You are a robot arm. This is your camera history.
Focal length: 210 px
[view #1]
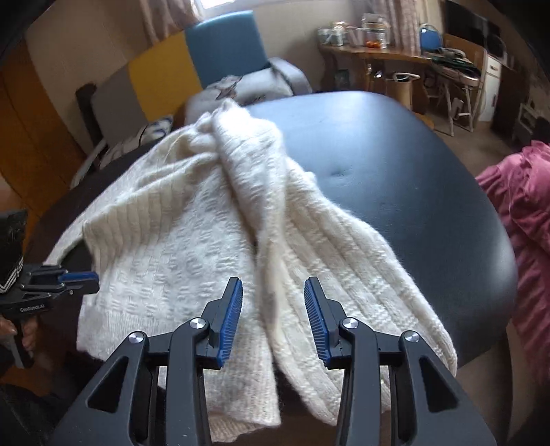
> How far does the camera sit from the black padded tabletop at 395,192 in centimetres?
20.7
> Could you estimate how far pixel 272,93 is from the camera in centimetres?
76.8
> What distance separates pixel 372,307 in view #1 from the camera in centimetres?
13.5
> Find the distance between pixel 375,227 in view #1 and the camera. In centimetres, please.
19.0
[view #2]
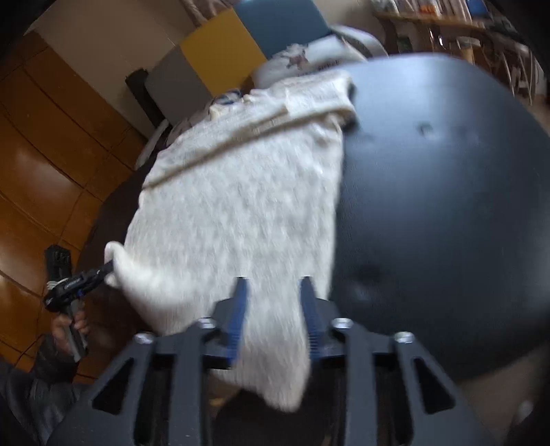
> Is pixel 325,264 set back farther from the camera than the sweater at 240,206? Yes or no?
no
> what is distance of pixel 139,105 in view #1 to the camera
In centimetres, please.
88.9
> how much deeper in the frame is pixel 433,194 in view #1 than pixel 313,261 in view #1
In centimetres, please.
3.2
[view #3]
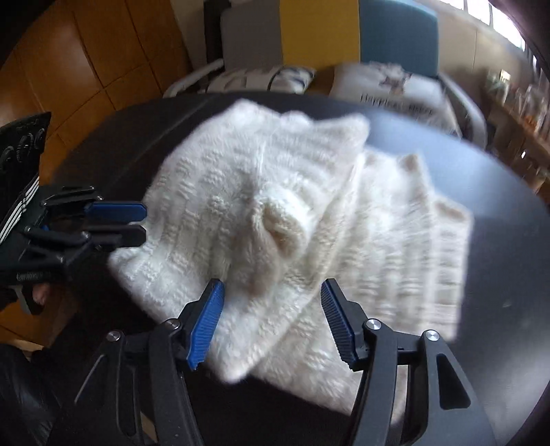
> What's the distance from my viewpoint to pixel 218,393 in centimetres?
12.3
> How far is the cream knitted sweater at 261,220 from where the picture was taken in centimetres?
11.3
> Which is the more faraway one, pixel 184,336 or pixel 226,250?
pixel 226,250
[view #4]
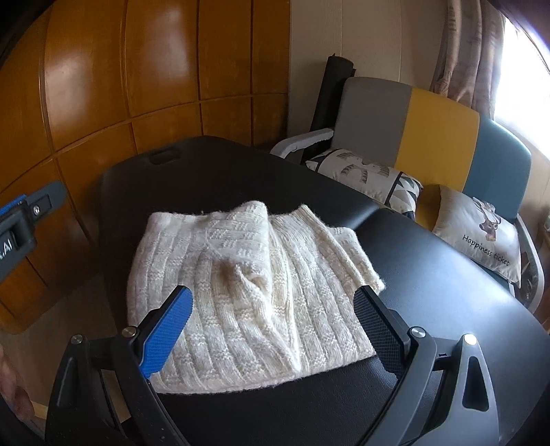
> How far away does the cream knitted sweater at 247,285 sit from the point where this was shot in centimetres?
20.0
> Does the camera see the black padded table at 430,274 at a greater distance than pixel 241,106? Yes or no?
no
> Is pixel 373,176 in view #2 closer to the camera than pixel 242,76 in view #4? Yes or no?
yes
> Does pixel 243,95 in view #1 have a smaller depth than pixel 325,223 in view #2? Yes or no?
no
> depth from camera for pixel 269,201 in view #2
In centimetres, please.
23.3
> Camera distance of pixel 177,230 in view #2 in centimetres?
30.2
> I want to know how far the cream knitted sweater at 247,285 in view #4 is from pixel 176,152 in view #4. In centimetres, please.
78.4
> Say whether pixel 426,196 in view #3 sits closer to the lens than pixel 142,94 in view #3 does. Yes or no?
yes
